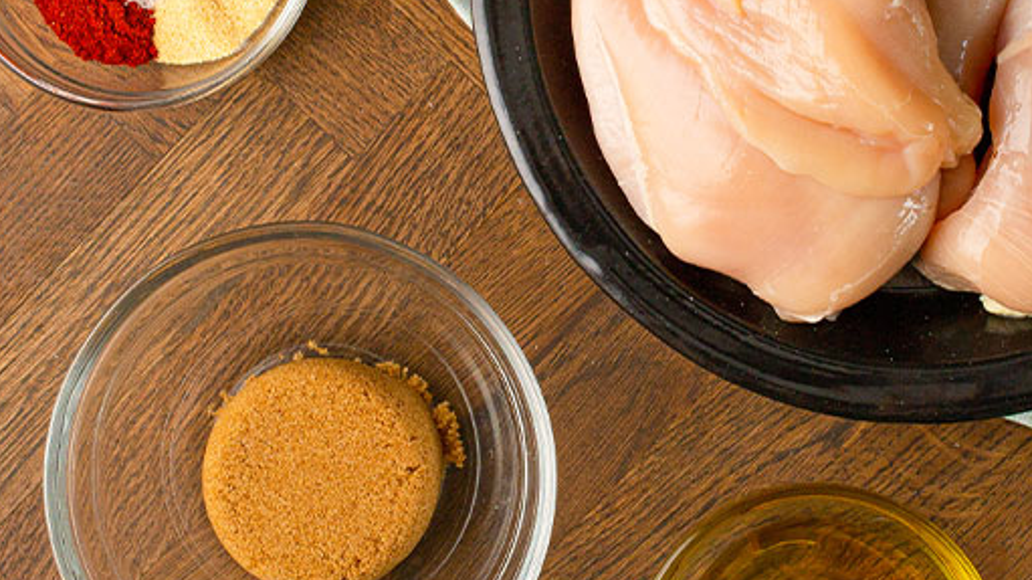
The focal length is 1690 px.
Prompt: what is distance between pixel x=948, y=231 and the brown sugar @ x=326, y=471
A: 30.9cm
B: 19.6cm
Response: B

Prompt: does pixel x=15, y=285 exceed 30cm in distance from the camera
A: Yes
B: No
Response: A

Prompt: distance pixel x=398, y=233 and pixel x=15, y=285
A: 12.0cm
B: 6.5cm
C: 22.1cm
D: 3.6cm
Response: A

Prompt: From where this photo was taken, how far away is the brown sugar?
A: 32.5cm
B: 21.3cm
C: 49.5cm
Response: C

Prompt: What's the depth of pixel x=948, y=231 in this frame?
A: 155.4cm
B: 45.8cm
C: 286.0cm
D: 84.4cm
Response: B

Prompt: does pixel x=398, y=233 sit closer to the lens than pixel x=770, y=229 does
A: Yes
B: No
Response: B

